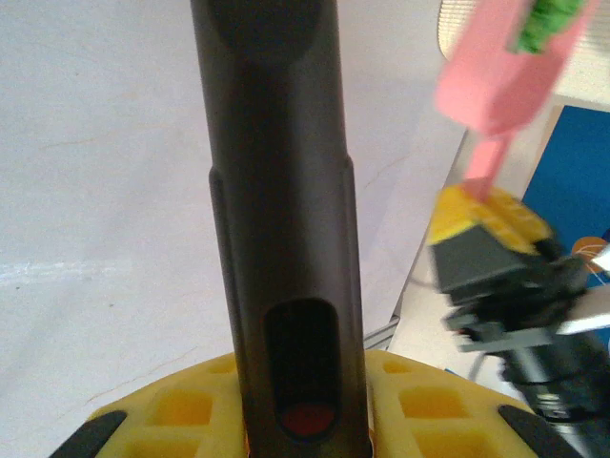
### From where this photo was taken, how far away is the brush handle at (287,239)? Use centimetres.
6.1 cm.

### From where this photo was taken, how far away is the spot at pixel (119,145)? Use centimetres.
22.4 cm.

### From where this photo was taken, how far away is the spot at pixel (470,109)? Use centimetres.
18.1 cm.

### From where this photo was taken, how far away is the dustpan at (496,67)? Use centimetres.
16.6 cm.

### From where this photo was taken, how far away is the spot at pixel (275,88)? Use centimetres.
5.3 cm.

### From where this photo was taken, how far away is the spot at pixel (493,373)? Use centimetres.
71.2 cm.

